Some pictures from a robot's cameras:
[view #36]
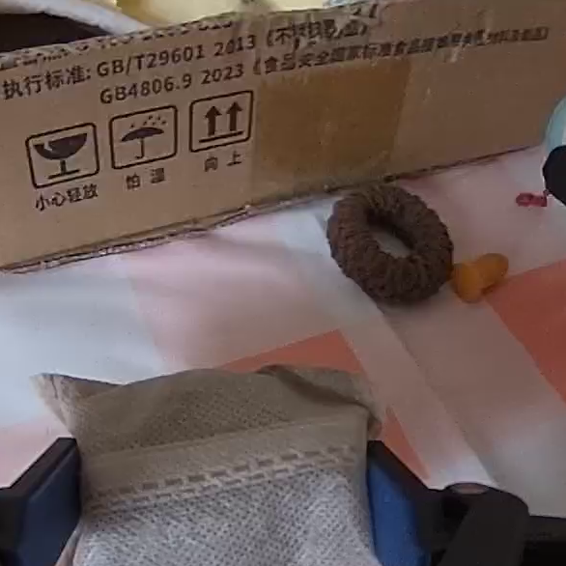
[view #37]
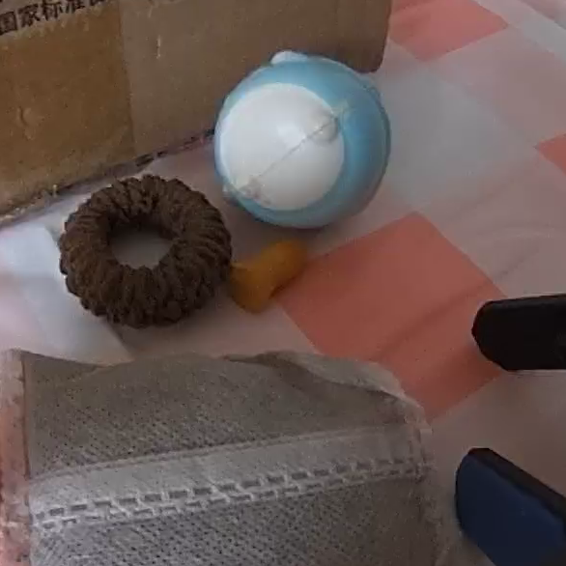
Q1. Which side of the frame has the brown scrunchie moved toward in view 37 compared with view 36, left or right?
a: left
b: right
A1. a

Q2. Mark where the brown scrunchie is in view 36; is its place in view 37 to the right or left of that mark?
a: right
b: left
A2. b

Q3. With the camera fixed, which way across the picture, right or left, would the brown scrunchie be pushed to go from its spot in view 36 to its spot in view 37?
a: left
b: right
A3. a

